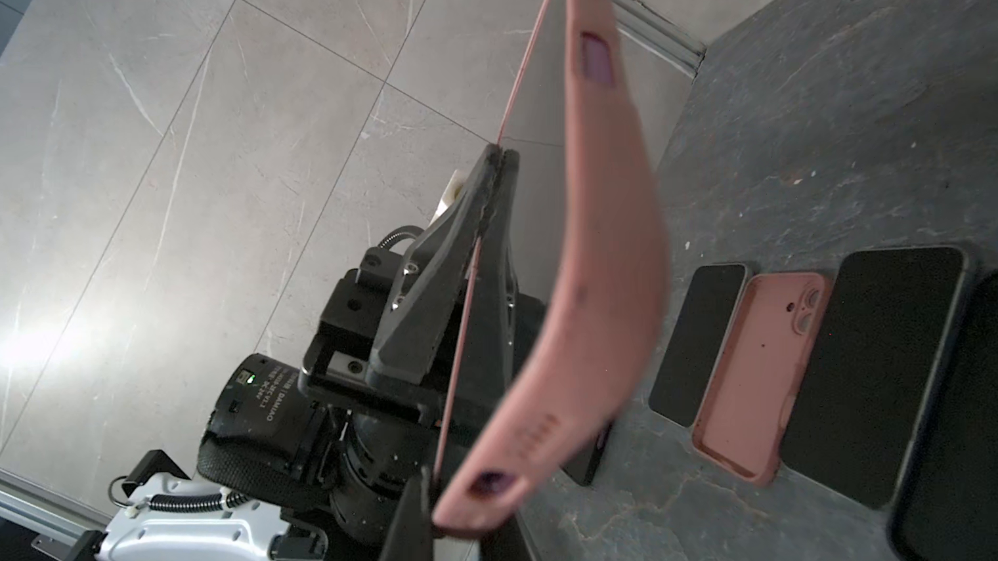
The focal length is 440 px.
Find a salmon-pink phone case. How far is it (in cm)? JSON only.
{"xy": [752, 392], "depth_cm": 33.9}
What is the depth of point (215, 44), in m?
0.672
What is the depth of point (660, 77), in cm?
74.8
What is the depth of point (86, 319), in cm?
64.4
